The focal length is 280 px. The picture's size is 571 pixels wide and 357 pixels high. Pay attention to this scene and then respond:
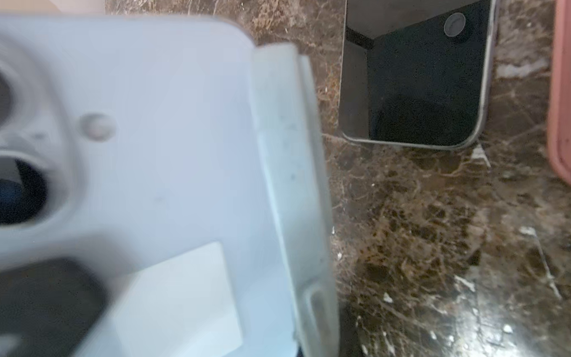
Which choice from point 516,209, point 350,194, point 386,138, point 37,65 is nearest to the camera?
point 37,65

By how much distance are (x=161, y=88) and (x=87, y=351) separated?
0.06 m

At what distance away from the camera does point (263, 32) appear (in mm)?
207

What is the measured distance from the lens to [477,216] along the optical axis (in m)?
0.10

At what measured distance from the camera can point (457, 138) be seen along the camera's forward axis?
10.2cm

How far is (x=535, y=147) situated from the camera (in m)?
0.09

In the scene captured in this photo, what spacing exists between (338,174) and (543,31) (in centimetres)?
10.6

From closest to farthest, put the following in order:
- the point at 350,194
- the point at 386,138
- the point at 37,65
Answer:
the point at 37,65 < the point at 386,138 < the point at 350,194

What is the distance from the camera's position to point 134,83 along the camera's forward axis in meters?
0.07

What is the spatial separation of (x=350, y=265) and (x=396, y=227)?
0.118 ft

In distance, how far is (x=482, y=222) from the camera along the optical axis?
10.3 centimetres

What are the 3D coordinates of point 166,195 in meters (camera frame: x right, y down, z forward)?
(-0.029, 0.004, 0.076)

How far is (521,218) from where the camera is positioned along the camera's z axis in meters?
0.09

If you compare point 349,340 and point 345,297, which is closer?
point 349,340

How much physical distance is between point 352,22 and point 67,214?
134 mm

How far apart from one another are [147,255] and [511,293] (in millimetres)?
123

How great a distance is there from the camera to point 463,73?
0.324 ft

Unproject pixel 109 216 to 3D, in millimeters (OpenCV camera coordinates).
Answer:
(-39, 8, 72)

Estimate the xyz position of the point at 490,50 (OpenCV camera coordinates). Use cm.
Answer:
(7.6, -4.4, 9.2)

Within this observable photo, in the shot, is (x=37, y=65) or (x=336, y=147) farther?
(x=336, y=147)

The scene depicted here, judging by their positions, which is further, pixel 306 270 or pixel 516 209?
pixel 516 209

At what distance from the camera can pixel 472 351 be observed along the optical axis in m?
0.11
